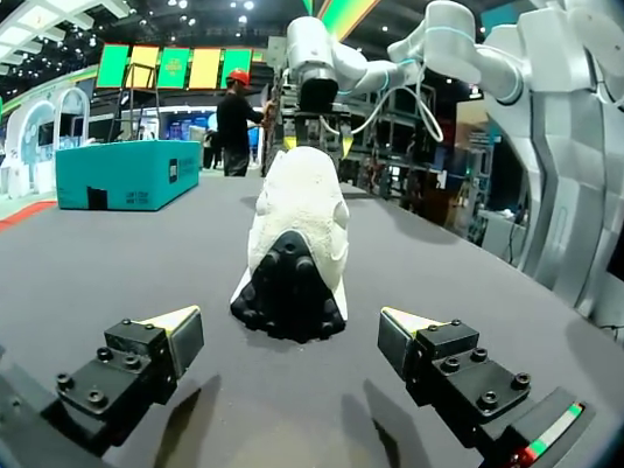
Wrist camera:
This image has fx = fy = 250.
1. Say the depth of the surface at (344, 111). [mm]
The depth is 433 mm.
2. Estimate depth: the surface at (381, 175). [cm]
It's roughly 279.8 cm from the lens.
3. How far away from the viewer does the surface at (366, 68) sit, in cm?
Around 49.7 cm.
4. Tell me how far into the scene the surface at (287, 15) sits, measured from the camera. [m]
That's 4.050 m.
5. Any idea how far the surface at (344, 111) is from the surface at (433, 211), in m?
I'd say 3.603 m.
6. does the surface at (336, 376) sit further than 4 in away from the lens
Yes
